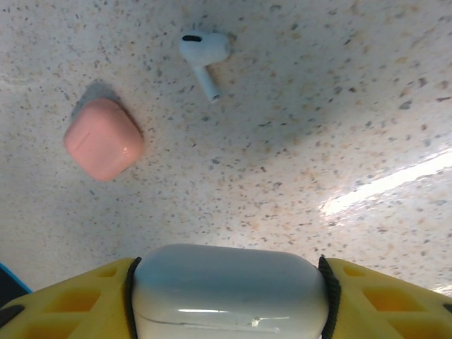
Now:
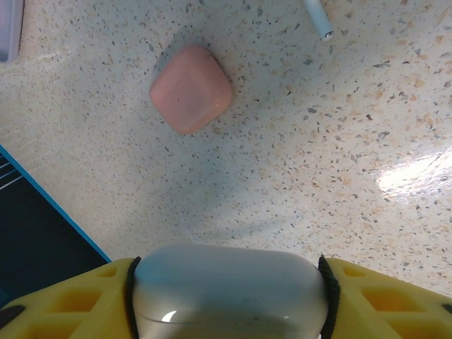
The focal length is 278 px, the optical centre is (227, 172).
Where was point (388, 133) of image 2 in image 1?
[280, 183]
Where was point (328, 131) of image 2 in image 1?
[231, 180]
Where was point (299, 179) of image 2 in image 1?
[214, 224]
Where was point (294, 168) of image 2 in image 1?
[209, 213]
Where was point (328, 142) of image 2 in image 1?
[234, 190]
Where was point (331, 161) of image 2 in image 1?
[239, 207]
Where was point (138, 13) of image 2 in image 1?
[51, 64]
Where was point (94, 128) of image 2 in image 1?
[18, 169]
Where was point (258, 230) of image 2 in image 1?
hidden
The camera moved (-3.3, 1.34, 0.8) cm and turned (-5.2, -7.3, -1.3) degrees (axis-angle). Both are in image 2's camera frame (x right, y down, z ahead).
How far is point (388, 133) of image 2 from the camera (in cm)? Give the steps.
Match in image 1: (280, 183)
Lens distortion: small
With the camera's turn undone = (280, 183) rotated by (5.2, 7.3, 1.3) degrees = (318, 159)
Disparity in x = 318 - 388 = -70 px
Pixels from centre = 318 - 227 = 91 px
Depth = (focal length · move right - pixels from centre · move ahead) / disparity = (278 · (-3.3) - 91 · 0.8) / (-70) = (-917.4 - 72.8) / (-70) = -990.2 / (-70) = 14.1 cm
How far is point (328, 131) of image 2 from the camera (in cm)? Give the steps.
Match in image 1: (231, 180)
Lens distortion: small
With the camera's turn undone = (231, 180) rotated by (5.2, 7.3, 1.3) degrees = (267, 155)
Disparity in x = 267 - 328 = -61 px
Pixels from centre = 267 - 227 = 40 px
Depth = (focal length · move right - pixels from centre · move ahead) / disparity = (278 · (-3.3) - 40 · 0.8) / (-61) = (-917.4 - 32) / (-61) = -949.4 / (-61) = 15.6 cm
